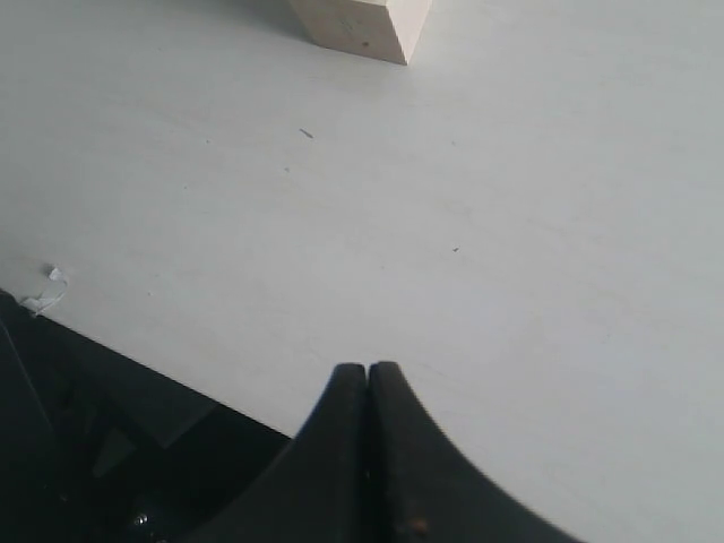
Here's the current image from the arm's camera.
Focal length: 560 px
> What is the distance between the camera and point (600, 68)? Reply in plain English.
38.6 cm, roughly.
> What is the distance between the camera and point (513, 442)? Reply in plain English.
36.1 cm, roughly.
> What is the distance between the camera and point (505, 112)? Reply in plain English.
39.8 cm, roughly.
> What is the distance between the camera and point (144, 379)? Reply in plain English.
45.3 cm, roughly.
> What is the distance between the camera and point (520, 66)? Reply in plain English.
40.1 cm, roughly.
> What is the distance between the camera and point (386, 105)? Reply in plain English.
42.5 cm, roughly.
